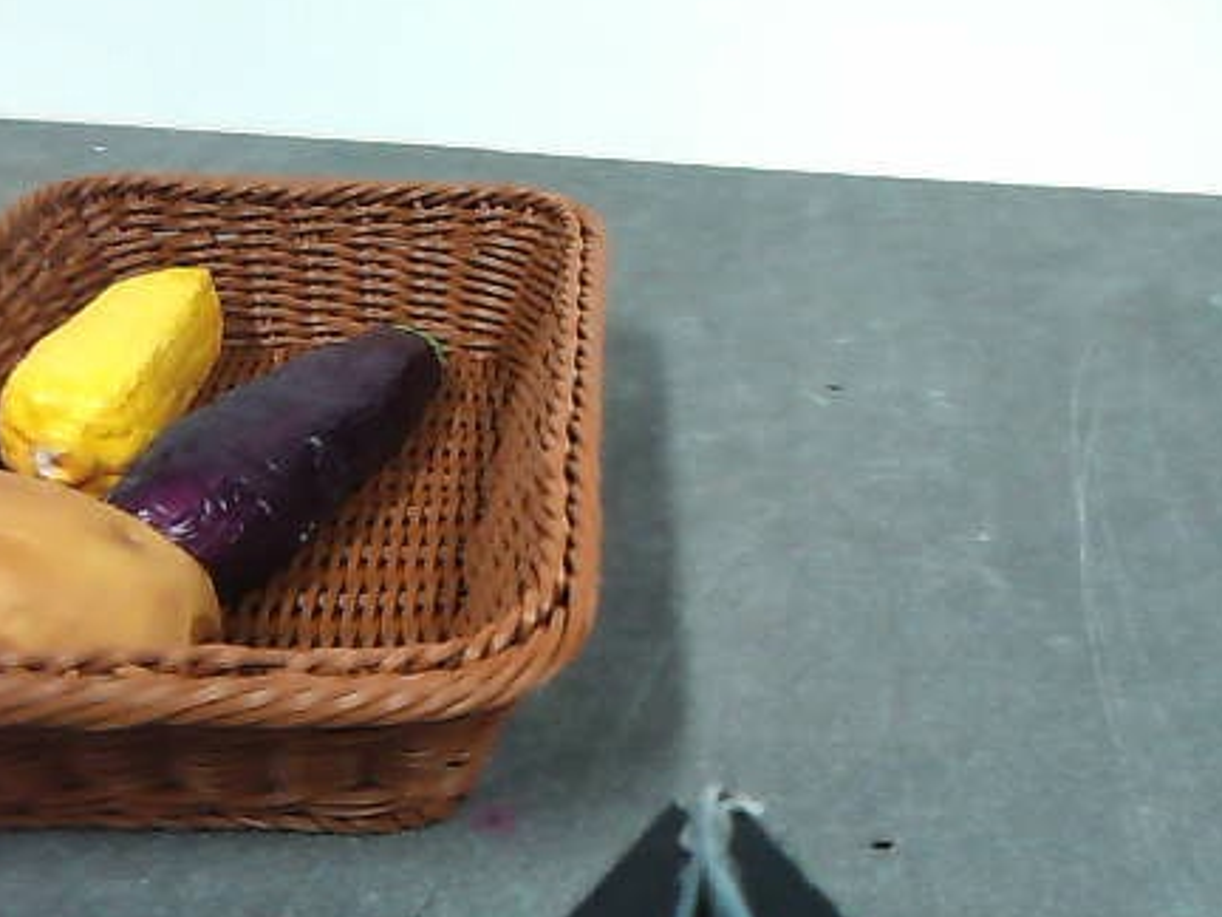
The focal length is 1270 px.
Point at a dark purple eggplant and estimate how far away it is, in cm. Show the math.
Position in the image: (239, 476)
Edges: (240, 388), (348, 496)
Apparent size = √((348 - 240)² + (496 - 388)²) = 153 px
Actual size ≈ 4.0 cm
Distance from the camera = focal length × actual size / apparent size = 1270 × 4.0 / 153 = 33.2 cm
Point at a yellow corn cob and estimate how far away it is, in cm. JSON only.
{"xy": [103, 383], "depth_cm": 34.2}
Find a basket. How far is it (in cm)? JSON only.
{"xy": [352, 700], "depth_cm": 23.0}
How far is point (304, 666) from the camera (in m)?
0.24
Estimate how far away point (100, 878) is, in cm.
26.8
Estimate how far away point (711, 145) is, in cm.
70.5
